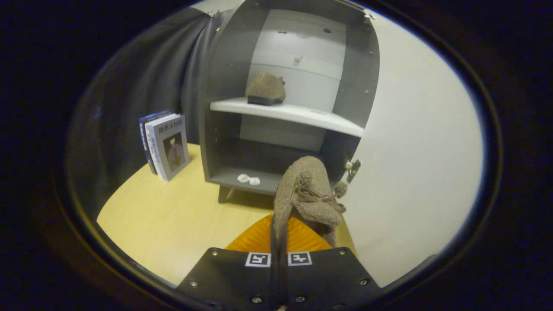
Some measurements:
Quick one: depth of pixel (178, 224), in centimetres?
approx. 28.5 cm
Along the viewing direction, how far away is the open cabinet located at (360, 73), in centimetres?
approx. 28.2 cm
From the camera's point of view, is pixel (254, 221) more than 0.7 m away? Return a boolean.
false
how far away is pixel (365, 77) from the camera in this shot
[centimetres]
approx. 26.2 cm
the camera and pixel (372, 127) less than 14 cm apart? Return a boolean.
false
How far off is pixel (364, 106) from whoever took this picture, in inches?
approx. 11.0 in
